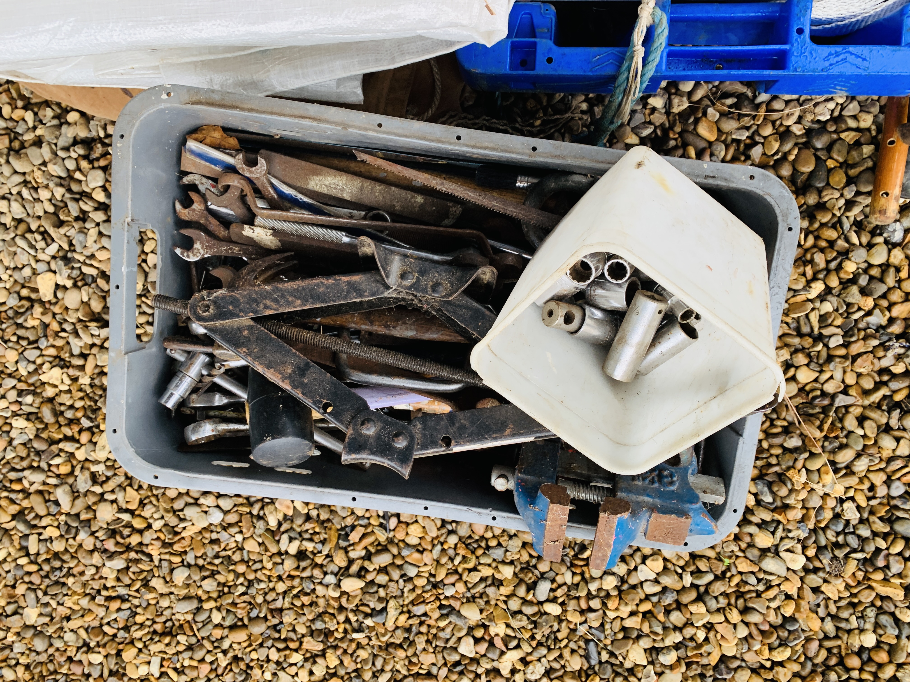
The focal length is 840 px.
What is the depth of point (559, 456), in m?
0.82
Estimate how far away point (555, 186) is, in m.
0.76
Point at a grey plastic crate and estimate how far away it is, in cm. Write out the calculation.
Pixel: (380, 484)
Edge pixels: (113, 282), (774, 326)
Span in the image = √((774 − 113)² + (326 − 282)²) = 662 px
Actual span ≈ 60.7 cm
Distance from the camera = focal length × actual span / span in the image = 840 × 60.7 / 662 = 77.0 cm
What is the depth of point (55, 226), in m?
0.97
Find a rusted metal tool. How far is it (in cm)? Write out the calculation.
Pixel: (338, 396)
Edge pixels: (156, 298), (551, 435)
Span in the image = √((551 − 156)² + (435 − 298)²) = 418 px
Actual span ≈ 36.7 cm
Distance from the camera = focal length × actual span / span in the image = 840 × 36.7 / 418 = 73.8 cm
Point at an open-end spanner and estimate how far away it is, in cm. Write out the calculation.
Pixel: (216, 247)
Edge pixels: (174, 246), (270, 254)
Span in the image = √((270 − 174)² + (254 − 246)²) = 96 px
Actual span ≈ 9.0 cm
Distance from the camera = focal length × actual span / span in the image = 840 × 9.0 / 96 = 78.8 cm
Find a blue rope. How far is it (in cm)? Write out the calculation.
Pixel: (624, 71)
Edge pixels: (597, 146), (666, 16)
Span in the image = √((666 − 597)² + (146 − 16)²) = 147 px
Actual span ≈ 13.1 cm
Distance from the camera = focal length × actual span / span in the image = 840 × 13.1 / 147 = 74.9 cm
